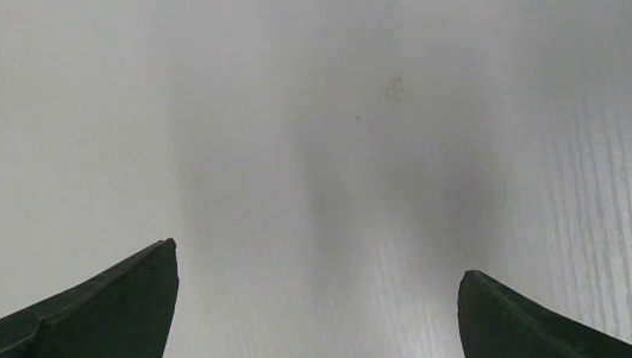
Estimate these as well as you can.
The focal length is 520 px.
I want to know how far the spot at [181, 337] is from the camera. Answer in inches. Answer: 10.8 in
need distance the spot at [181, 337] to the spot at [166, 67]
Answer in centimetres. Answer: 14.4 cm
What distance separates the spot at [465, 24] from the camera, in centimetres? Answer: 22.7 cm
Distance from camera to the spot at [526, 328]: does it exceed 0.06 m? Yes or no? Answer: yes
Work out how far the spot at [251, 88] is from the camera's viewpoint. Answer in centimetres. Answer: 25.9 cm
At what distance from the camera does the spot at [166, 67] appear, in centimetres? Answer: 27.4 cm
